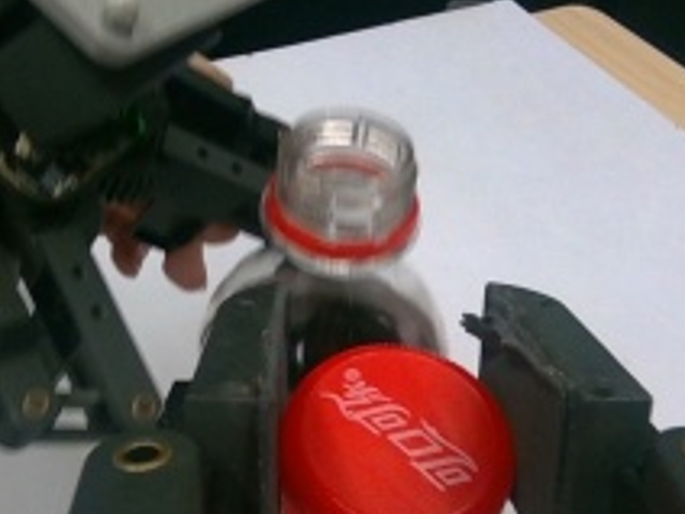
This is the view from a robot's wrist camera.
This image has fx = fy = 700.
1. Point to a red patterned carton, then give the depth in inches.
Red patterned carton not found
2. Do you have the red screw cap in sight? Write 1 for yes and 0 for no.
1
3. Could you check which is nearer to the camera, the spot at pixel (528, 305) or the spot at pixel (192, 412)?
The spot at pixel (192, 412)
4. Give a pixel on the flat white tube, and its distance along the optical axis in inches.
Flat white tube not visible
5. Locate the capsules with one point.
Capsules not found
